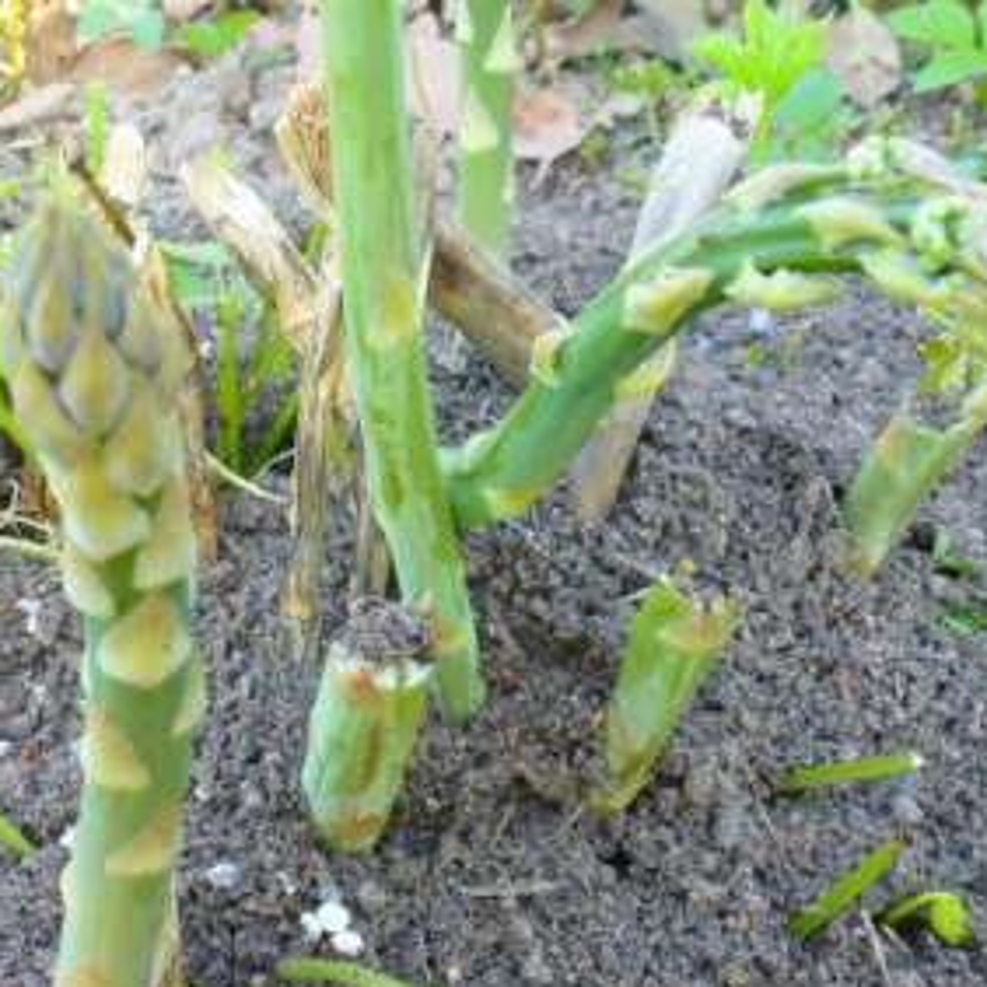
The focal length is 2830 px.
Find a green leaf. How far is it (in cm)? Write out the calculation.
Location: (848, 890)
Edges: (796, 936), (904, 841)
Size in pixels = √((904 − 796)² + (936 − 841)²) = 144 px
Real size ≈ 2.6 cm
Distance = focal length × real size ÷ size in pixels = 2830 × 2.6 ÷ 144 = 51.1 cm
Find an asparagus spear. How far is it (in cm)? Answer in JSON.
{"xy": [120, 596], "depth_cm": 40.8}
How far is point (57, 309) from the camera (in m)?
0.381
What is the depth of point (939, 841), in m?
0.544
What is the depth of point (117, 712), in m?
0.426
